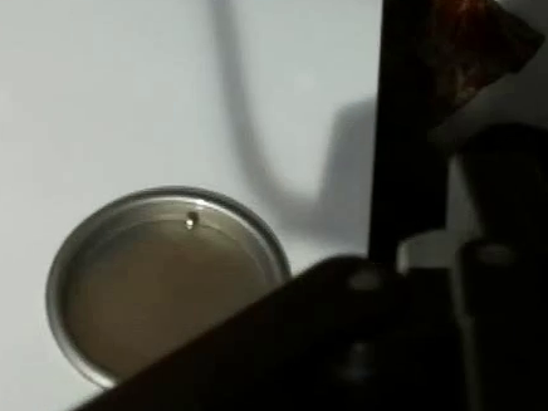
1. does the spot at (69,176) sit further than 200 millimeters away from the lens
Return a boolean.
true
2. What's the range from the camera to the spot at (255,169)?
273 millimeters
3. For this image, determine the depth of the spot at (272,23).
312 millimeters
